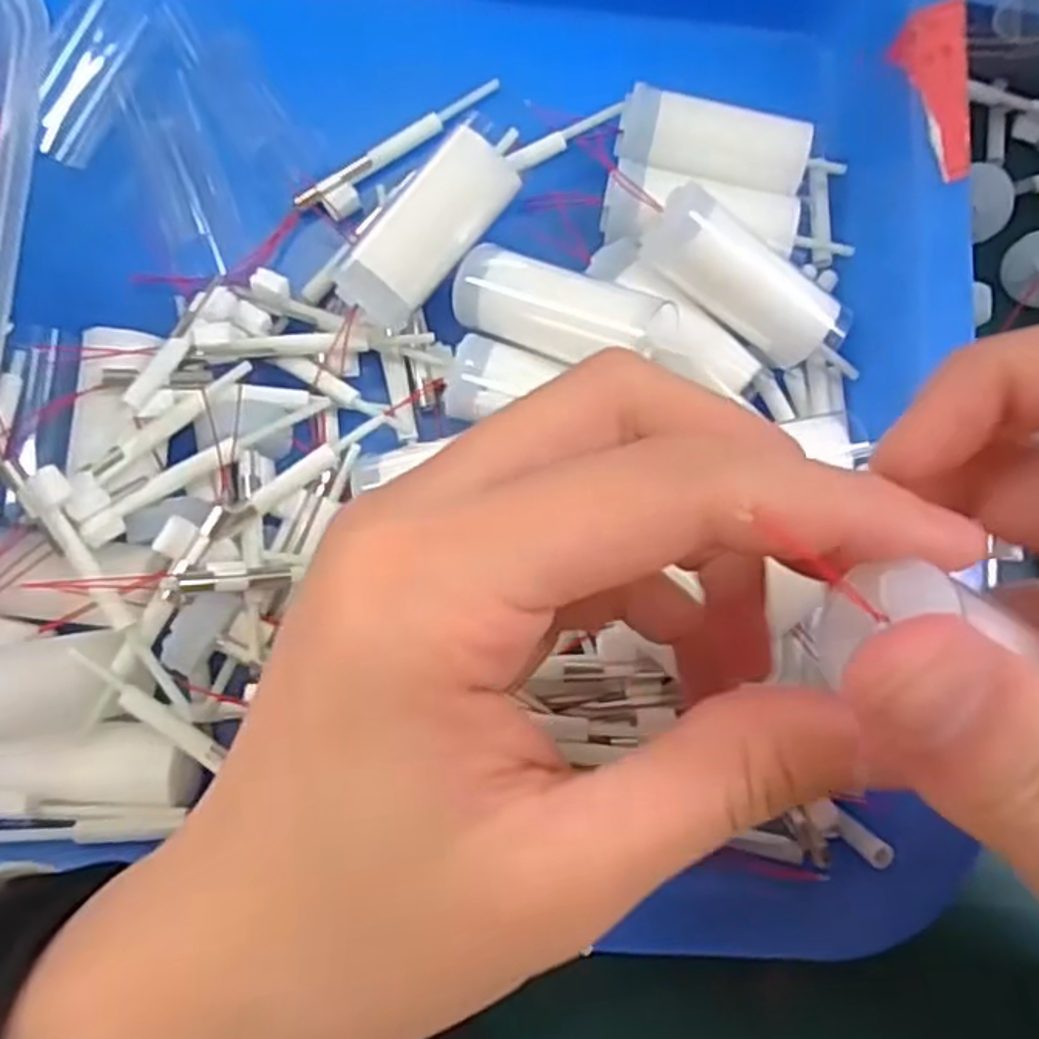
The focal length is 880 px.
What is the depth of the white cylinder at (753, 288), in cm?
20.9
